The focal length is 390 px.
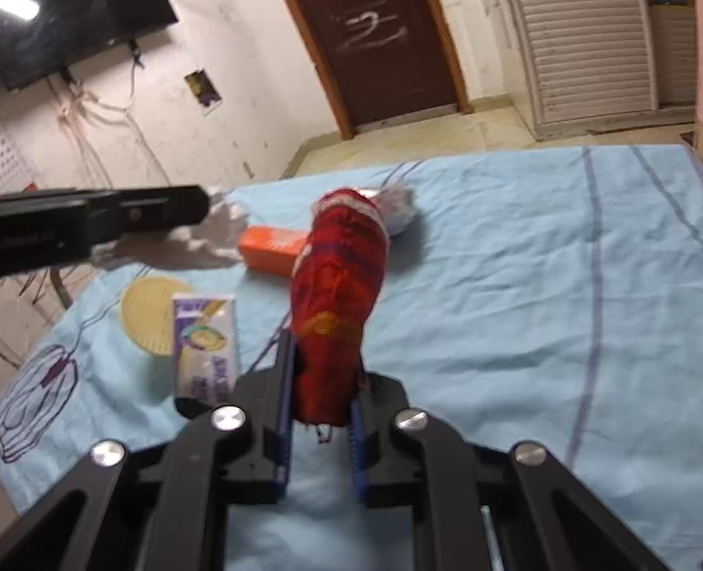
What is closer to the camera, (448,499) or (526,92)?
(448,499)

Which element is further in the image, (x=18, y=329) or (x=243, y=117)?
(x=243, y=117)

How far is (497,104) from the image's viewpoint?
2189mm

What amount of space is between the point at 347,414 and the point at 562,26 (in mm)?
1972

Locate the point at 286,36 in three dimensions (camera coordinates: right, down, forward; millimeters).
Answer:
(-389, -1584, 2095)

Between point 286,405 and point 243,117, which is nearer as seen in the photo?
point 286,405

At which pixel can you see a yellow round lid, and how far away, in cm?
(148, 313), 23.2 cm

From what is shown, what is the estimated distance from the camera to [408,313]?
207 millimetres

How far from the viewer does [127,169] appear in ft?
3.844

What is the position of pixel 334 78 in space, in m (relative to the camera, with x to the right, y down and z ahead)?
(-0.091, -1.352, 2.294)

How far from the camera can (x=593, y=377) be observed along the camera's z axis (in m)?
0.140

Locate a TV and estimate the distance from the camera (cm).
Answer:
(69, 1), 77.4 cm

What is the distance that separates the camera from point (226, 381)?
7.41 inches

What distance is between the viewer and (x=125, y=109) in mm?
1152

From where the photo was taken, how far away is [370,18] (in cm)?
198.5

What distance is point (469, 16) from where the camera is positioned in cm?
183.4

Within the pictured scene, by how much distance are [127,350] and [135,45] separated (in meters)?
1.526

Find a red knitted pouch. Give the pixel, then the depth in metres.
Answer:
[342,291], 0.099 metres

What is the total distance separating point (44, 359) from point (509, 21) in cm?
201.2

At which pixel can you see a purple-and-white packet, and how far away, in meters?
[208,354], 0.202 meters

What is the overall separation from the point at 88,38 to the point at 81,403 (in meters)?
1.325
